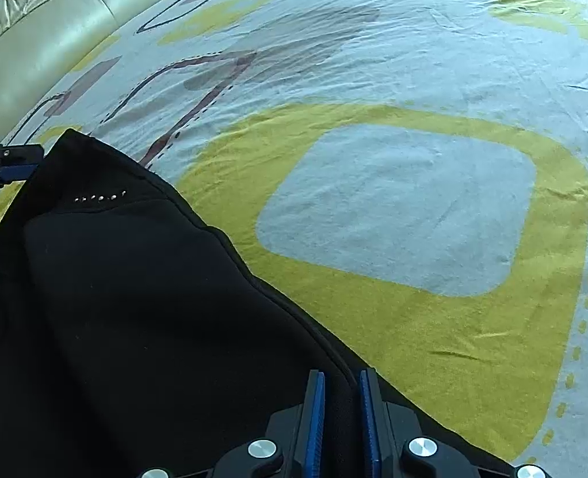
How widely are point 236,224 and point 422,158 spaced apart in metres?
0.111

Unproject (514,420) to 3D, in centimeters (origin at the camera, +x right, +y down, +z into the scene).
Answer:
(8.2, 6.6, 10.1)

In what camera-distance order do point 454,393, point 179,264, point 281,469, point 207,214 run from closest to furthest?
point 281,469
point 454,393
point 179,264
point 207,214

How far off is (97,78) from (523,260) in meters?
0.788

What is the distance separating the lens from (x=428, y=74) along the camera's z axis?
23.7 centimetres

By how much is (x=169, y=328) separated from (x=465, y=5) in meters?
0.441

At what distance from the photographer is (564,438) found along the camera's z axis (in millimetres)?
88

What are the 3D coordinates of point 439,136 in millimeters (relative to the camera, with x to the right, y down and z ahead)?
(84, -64, 193)

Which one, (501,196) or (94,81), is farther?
(94,81)

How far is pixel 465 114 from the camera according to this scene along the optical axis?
19.9cm

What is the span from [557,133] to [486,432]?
0.183 m

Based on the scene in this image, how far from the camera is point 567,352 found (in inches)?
4.17

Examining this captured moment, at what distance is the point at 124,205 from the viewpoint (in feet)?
0.760

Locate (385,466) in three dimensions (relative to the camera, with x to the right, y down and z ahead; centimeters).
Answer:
(2.0, 5.1, 6.6)

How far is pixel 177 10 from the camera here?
0.744 metres

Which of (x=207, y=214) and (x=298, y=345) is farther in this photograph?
(x=207, y=214)

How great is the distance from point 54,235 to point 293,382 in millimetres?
234

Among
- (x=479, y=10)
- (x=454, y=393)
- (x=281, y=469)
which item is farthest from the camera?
(x=479, y=10)

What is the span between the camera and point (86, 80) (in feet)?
2.147

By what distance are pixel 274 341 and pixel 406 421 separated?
0.071m

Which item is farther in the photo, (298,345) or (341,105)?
(341,105)

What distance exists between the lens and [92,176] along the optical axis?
11.08 inches

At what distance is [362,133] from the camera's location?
213 mm
